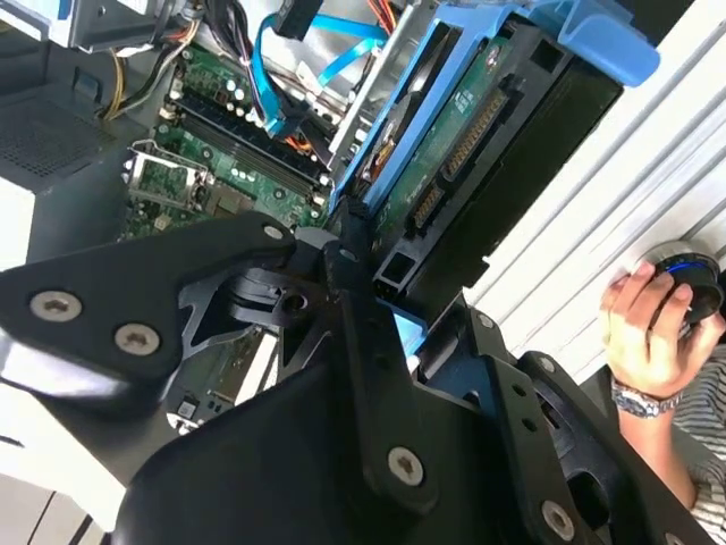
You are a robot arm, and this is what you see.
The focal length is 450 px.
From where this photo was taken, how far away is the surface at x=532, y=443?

80 millimeters

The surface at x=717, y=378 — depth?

670 millimeters

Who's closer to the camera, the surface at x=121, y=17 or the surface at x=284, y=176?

The surface at x=121, y=17

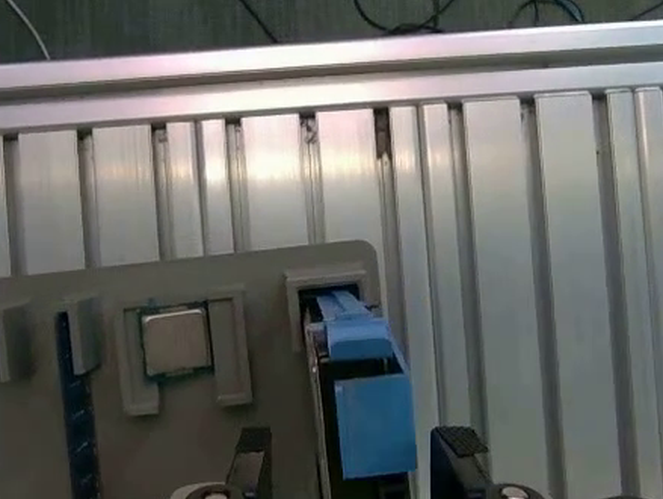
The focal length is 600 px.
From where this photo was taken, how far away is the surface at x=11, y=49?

1135 millimeters

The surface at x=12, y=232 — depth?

317 millimeters

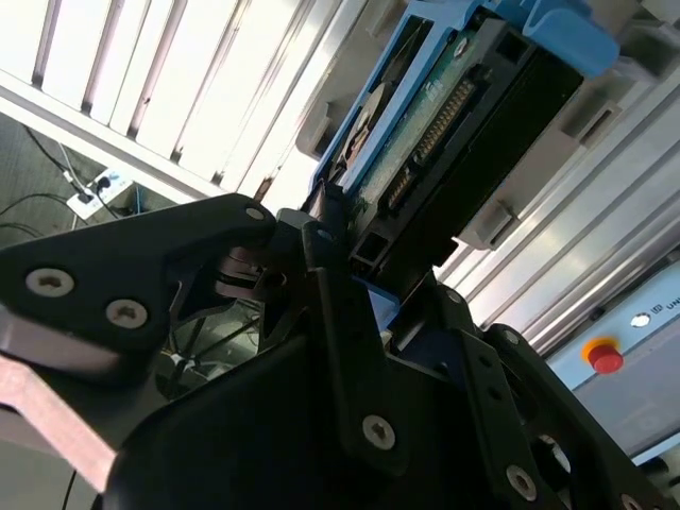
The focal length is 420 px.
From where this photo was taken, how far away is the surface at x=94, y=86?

344 millimeters

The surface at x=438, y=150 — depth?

107 millimeters

